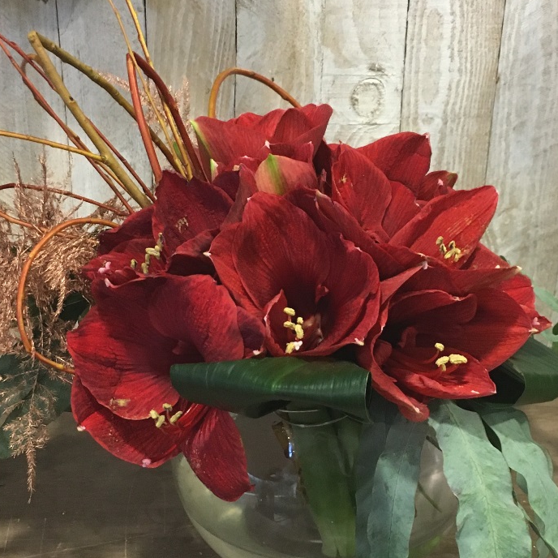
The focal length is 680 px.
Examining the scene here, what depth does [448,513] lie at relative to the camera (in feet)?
2.07

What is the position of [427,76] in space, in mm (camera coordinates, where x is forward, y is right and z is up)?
(970, 211, 288)

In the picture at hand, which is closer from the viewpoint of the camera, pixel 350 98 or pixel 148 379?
pixel 148 379

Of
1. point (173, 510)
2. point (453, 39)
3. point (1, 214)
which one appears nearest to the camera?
point (1, 214)

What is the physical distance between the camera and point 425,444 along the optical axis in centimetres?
59

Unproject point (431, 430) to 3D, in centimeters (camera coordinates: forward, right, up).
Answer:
(55, 12, -12)

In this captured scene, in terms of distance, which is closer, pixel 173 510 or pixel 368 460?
pixel 368 460

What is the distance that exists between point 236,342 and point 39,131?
0.64 metres

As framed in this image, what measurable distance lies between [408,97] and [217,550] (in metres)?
0.66

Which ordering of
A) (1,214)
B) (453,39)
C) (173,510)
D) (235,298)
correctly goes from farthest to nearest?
(453,39), (173,510), (1,214), (235,298)

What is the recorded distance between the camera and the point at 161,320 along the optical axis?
0.49 m

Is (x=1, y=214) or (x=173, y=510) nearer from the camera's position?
(x=1, y=214)

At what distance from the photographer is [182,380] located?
46cm

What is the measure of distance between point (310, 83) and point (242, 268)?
561mm

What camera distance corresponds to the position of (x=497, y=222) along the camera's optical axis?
107 centimetres

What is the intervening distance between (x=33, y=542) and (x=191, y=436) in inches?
13.1

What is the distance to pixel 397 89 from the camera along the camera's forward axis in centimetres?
98

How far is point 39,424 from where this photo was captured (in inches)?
25.2

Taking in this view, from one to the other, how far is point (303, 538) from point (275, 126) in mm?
362

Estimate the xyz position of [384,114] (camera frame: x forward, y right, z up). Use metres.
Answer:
(1.00, 0.15, 0.24)

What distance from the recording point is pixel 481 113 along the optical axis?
99 cm

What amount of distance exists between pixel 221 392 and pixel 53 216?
308 mm

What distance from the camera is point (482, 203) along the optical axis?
529mm
